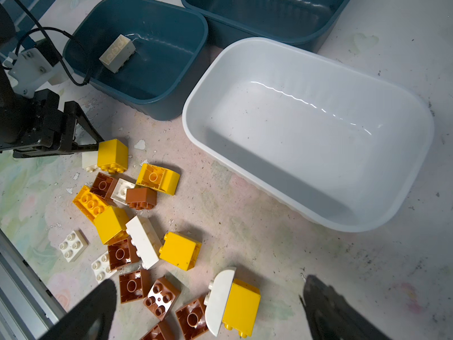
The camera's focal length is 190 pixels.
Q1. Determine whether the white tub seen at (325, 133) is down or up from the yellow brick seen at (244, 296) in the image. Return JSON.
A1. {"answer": "up"}

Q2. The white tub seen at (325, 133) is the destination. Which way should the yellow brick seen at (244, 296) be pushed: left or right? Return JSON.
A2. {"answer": "right"}

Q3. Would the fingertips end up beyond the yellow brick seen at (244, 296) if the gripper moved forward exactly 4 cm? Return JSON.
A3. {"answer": false}

